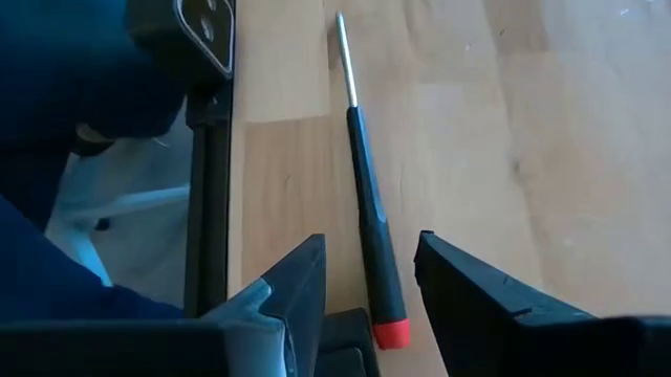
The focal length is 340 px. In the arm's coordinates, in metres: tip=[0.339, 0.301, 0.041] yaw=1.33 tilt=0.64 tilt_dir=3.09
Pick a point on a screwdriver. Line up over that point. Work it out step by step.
Screwdriver: pixel (369, 225)
Spot straight below the gripper: (378, 257)
Offset right in the picture ≈ -0.004 m
Offset up in the picture ≈ 0.013 m
Picture right, in the arm's axes = (cos(yaw), sin(yaw)) = (cos(1.33), sin(1.33)) = (0.238, 0.971)
Picture up, in the arm's axes = (-sin(yaw), cos(yaw)) = (-0.971, 0.238)
Move = offset right · picture right + offset up · picture up = -0.004 · (0.238, 0.971) + 0.013 · (-0.971, 0.238) = (-0.014, -0.001) m
New position = tip + move = (0.339, 0.301) + (-0.014, -0.001) = (0.325, 0.300) m
Length of the move = √((-0.014)² + (-0.001)²) = 0.014 m
Lined up to begin with (within 0.02 m)? 0.014 < 0.02, so yes
